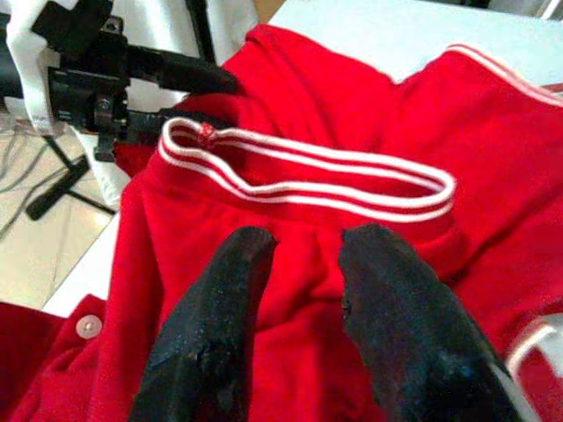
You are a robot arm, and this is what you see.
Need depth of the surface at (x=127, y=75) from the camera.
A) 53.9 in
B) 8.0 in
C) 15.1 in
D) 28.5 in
B)

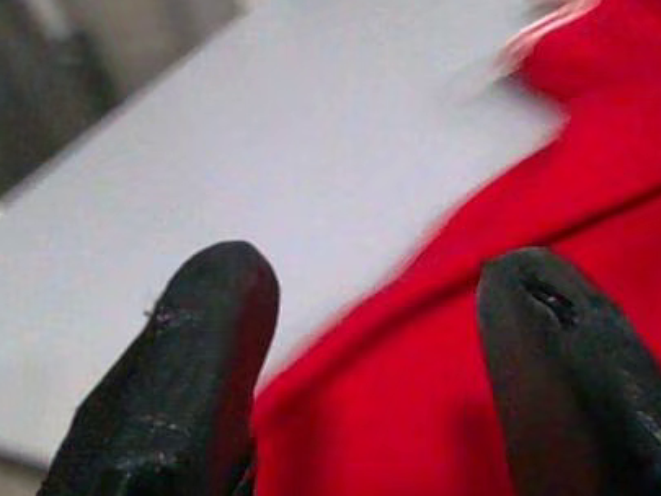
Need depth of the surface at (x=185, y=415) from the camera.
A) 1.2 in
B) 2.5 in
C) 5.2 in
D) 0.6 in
B)

